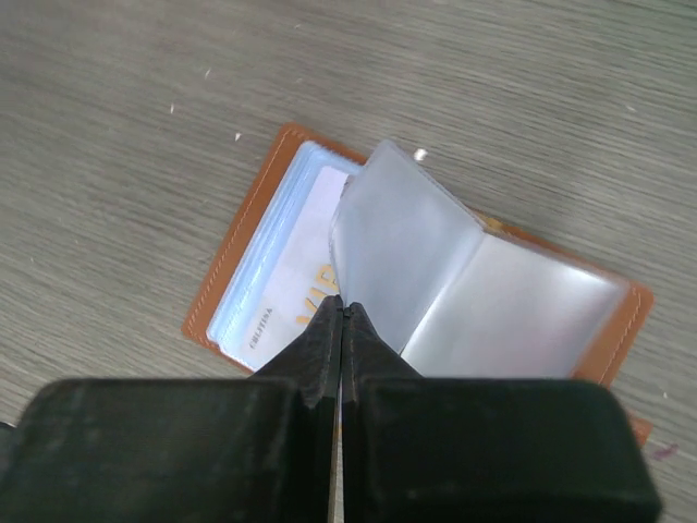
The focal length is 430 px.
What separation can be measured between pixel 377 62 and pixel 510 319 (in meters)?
0.117

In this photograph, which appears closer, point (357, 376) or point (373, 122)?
point (357, 376)

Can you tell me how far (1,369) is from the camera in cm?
21.0

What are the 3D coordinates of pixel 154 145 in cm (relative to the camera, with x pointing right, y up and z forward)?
(-9.0, 5.3, 19.5)

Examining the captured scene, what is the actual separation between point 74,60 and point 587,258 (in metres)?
0.245

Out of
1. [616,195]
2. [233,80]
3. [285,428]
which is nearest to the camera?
[285,428]

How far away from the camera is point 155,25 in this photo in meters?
0.193

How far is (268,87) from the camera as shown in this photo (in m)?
0.185

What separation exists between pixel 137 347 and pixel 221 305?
0.049m

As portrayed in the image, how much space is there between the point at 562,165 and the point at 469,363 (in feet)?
0.281

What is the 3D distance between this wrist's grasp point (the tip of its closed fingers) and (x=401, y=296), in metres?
0.026

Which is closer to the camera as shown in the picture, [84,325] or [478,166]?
[478,166]

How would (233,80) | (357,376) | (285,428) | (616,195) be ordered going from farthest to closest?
1. (233,80)
2. (616,195)
3. (357,376)
4. (285,428)

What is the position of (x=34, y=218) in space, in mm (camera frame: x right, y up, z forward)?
(-154, 21, 205)

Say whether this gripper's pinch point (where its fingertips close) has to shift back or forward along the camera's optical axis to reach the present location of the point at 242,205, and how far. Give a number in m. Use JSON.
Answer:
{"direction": "forward", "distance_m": 0.038}

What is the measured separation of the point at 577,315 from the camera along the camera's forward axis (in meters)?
0.159

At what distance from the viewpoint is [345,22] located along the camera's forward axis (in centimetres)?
17.9

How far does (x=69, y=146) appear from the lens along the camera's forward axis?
0.661 feet

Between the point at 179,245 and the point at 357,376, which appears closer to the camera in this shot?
the point at 357,376

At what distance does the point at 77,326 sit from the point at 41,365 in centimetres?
2.8

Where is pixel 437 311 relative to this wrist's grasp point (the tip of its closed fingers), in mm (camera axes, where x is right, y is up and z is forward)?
(37, -1, 16)

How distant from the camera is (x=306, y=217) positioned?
0.176 metres

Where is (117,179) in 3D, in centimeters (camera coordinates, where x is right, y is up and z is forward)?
(-10.9, 3.8, 19.8)

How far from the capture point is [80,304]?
0.202m

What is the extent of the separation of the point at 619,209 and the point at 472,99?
0.235 feet

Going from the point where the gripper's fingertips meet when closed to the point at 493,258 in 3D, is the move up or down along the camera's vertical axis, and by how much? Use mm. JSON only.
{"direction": "up", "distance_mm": 19}

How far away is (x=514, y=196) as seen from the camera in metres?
0.170
